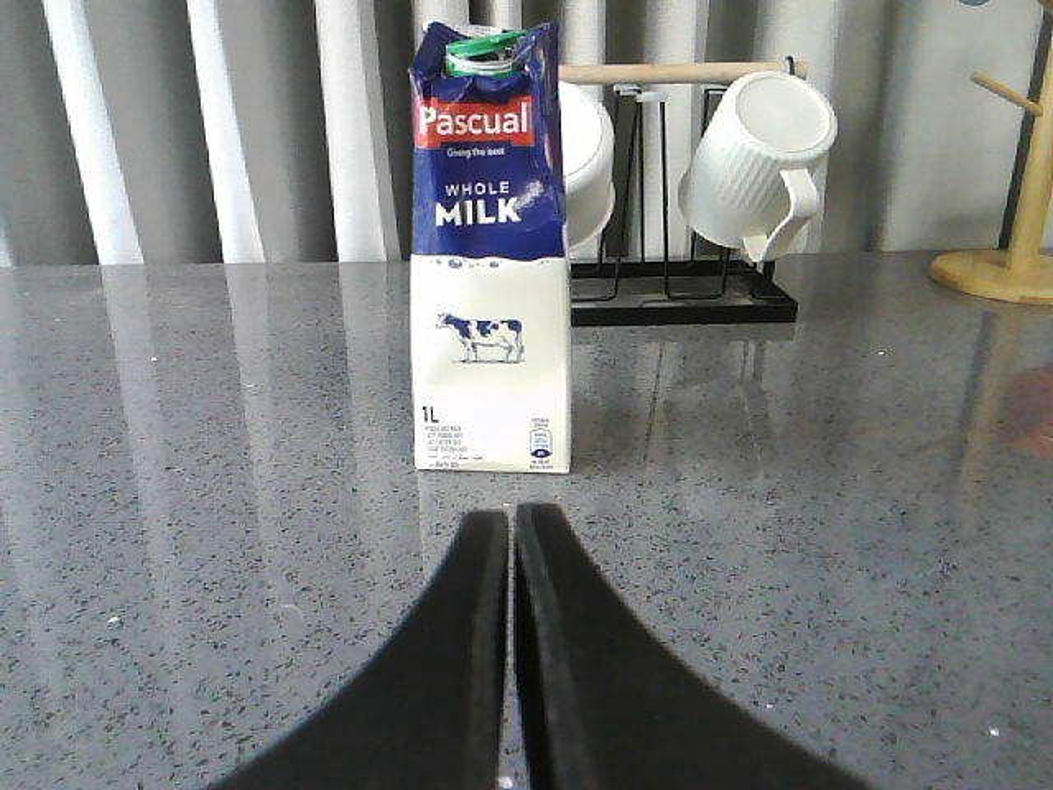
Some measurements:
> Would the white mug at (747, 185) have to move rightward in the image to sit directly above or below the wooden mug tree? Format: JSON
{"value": "yes"}
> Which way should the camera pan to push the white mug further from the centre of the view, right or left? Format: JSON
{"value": "left"}
